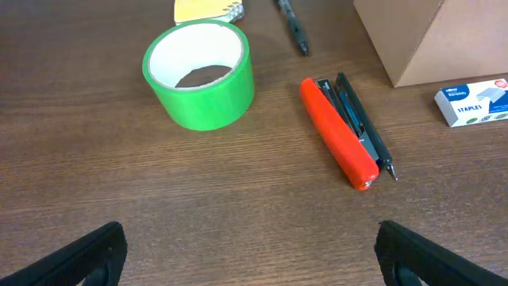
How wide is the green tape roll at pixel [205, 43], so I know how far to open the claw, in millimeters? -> approximately 80 mm
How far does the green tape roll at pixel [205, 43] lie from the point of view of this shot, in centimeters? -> approximately 24.6 cm
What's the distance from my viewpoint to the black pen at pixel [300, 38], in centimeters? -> approximately 27.1 cm
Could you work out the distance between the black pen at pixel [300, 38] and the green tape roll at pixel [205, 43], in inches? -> approximately 3.9 in
